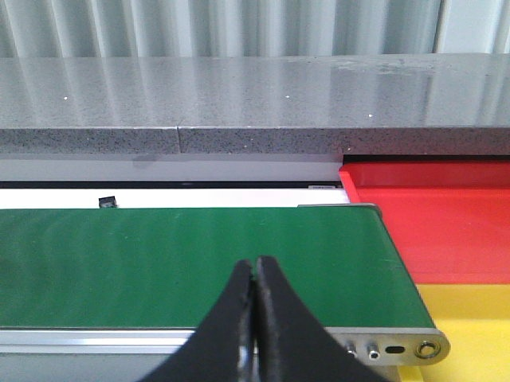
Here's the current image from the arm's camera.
**Question:** Tool tip moves 100 mm along its heading. Still short of the yellow tray seen at (472, 313) afterwards? (Y/N)
**Answer:** Y

**Question:** Camera view: the green conveyor belt left or right of the gripper?
**Answer:** left

**Question:** Give the horizontal offset in the image from the fingertips to the red plastic tray seen at (447, 210).
**Answer:** right: 236 mm

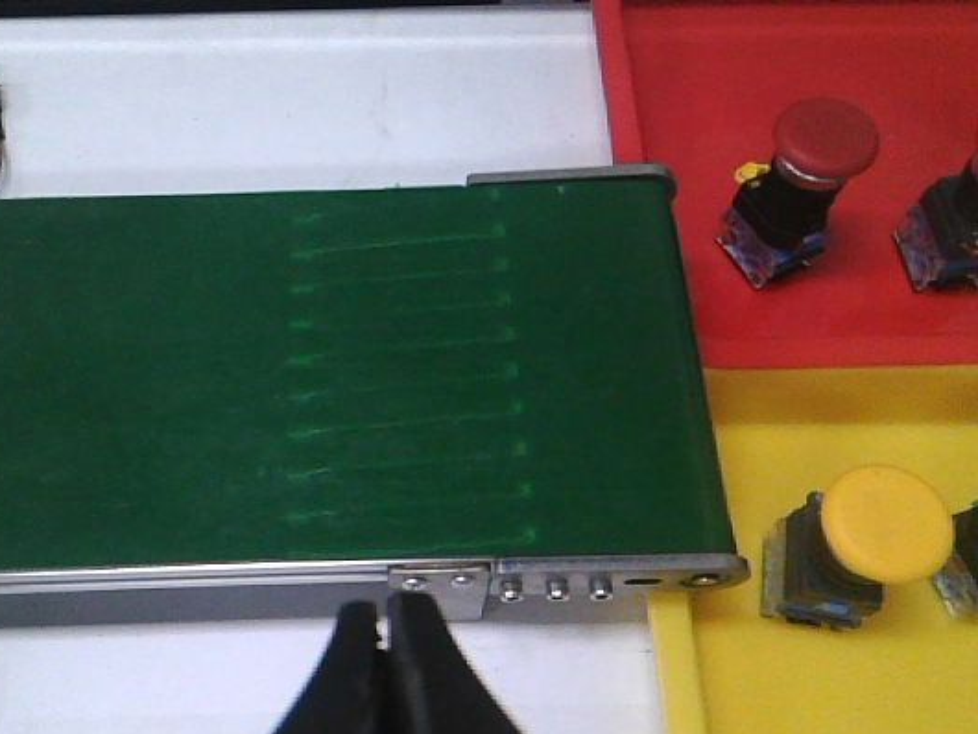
**Question:** Tool tip moves 600 mm along its heading. Still short of the red button seen at (823, 137) afterwards? (Y/N)
**Answer:** N

**Question:** Camera view: the red button seen at (823, 137) left or right of the gripper?
**Answer:** right

**Question:** Give the horizontal offset in the image from the fingertips to the yellow-capped button seen at (886, 520).
**Answer:** right: 149 mm

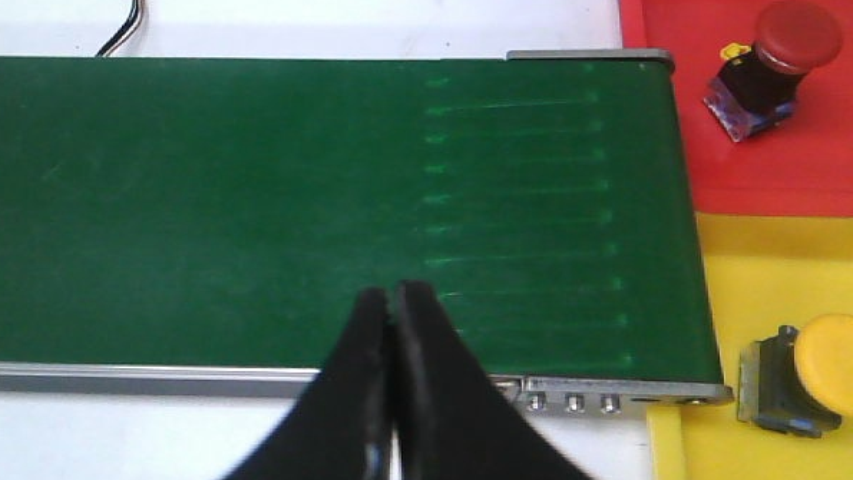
**Question:** Tool tip moves 200 mm along its heading. Still short of the yellow button seen at (826, 340) afterwards? (Y/N)
**Answer:** N

**Question:** Camera view: the yellow button seen at (826, 340) left or right of the gripper?
**Answer:** right

**Question:** Give the horizontal offset in the image from the fingertips to the red button seen at (800, 35).
**Answer:** right: 186 mm

